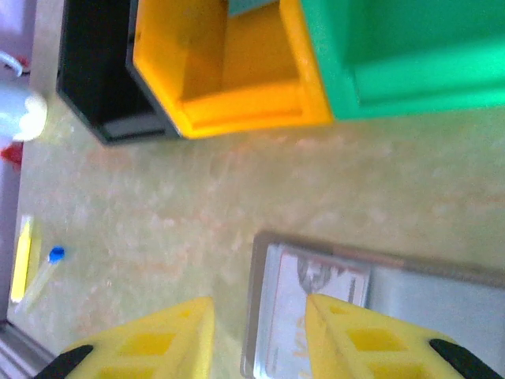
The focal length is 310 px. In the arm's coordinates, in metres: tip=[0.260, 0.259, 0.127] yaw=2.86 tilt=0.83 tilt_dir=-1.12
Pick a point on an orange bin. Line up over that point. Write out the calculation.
Orange bin: pixel (223, 74)
Where the gripper would land: (367, 272)
Error right in the image ~ -0.104 m
Error up in the image ~ 0.155 m
Image right, in the arm's axes = (cos(yaw), sin(yaw)) = (cos(2.86), sin(2.86)) = (-0.961, 0.278)
Image up, in the arm's axes = (-sin(yaw), cos(yaw)) = (-0.278, -0.961)
Move = error right * image right + error up * image up = -0.104 * (-0.961, 0.278) + 0.155 * (-0.278, -0.961) = (0.057, -0.178) m
Target = tip + move = (0.260, 0.259) + (0.057, -0.178) = (0.317, 0.081) m
Length of the move = sqrt(0.057**2 + (-0.178)**2) = 0.187 m
Lined up before the move (within 0.02 m)? 0.187 >= 0.02, so no
